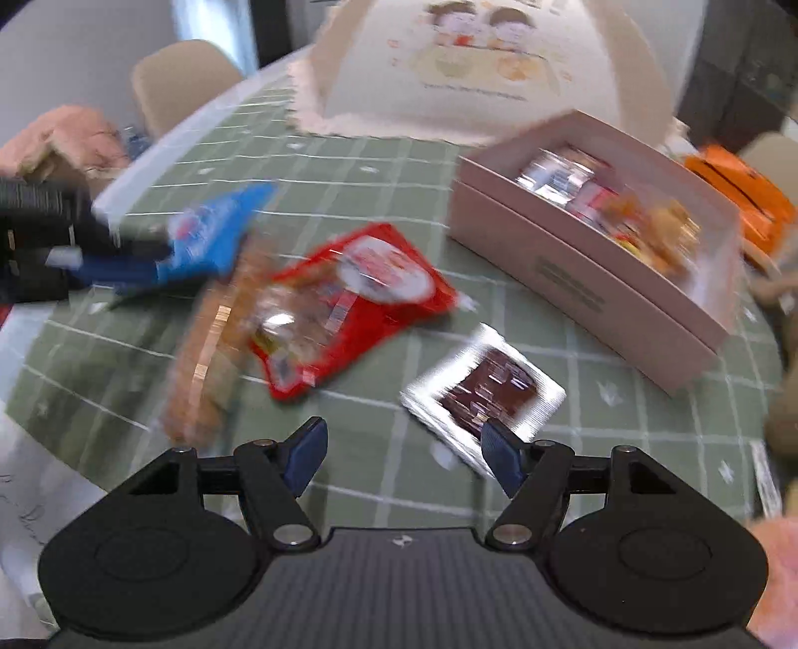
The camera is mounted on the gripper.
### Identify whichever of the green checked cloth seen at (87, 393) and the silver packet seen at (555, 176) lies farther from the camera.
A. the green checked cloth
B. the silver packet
B

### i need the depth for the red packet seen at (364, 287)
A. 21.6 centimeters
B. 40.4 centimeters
A

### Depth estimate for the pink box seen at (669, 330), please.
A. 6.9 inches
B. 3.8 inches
A

